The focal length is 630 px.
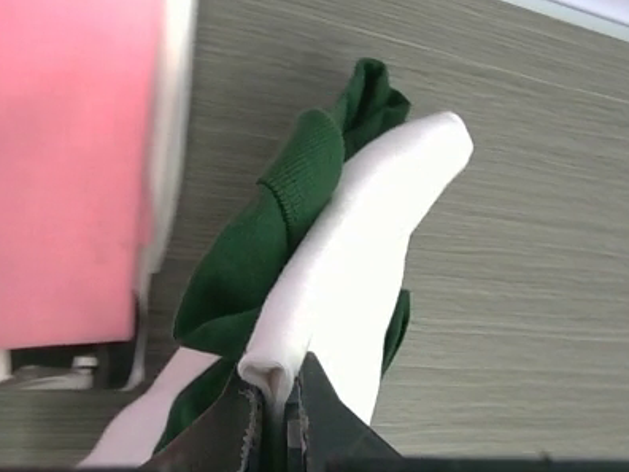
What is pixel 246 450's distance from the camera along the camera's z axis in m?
0.081

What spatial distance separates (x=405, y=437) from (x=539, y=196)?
0.183 meters

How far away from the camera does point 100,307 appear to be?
10.75 inches

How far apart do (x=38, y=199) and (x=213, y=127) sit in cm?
11.6

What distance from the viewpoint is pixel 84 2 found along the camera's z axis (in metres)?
0.251

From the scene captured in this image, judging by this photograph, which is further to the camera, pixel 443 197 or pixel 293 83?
pixel 443 197

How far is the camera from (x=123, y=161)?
26.8 cm

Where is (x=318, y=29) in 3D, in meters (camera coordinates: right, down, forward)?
(0.002, -0.117, 0.364)

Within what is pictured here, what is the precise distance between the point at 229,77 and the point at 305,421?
281 mm

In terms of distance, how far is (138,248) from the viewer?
0.921 feet

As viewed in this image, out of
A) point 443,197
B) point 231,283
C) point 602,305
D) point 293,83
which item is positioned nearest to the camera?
point 231,283

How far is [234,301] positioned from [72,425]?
216mm

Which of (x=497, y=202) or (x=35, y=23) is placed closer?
(x=35, y=23)

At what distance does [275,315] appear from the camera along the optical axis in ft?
0.442

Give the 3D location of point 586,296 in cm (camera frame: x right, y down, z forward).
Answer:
(19.2, 4.3, 44.2)

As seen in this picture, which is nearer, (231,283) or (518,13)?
(231,283)

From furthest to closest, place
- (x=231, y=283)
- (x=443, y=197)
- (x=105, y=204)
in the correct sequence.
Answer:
1. (x=443, y=197)
2. (x=105, y=204)
3. (x=231, y=283)

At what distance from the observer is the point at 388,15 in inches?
14.96

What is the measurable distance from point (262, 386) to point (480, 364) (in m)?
0.328

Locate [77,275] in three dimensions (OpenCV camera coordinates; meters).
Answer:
(-0.102, 0.017, 0.264)

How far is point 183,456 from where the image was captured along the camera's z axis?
0.079 metres

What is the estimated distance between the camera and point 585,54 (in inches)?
17.11

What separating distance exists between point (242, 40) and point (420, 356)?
0.711 ft
